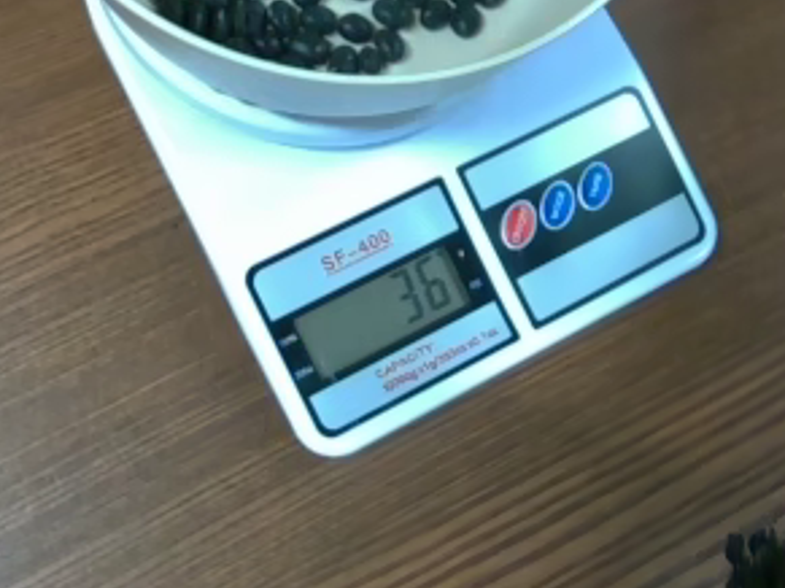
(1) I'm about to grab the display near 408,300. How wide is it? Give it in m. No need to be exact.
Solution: Something like 0.02 metres.
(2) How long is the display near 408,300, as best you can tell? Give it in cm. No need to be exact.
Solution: I make the display near 408,300 about 5 centimetres.
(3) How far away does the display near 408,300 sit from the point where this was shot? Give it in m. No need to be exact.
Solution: 0.26 metres from the camera.
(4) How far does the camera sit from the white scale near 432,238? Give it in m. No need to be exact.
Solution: Looks like 0.27 metres.
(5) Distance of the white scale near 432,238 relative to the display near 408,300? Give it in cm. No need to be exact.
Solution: Just about 2 centimetres.
